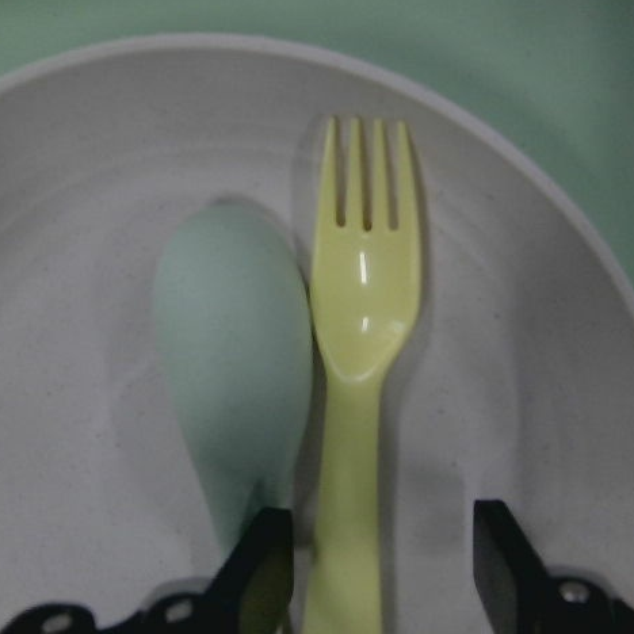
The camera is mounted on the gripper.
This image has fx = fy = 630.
<question>To reach the fork near (363, 296) starting at the grey-green spoon near (232, 351), which would be the wrong way to move in the image, left or right?</question>
<answer>left</answer>
<question>In a mirrored, selfie-style preview of this shot, which way from the fork near (363, 296) is the grey-green spoon near (232, 351): left or right?</question>
<answer>right</answer>
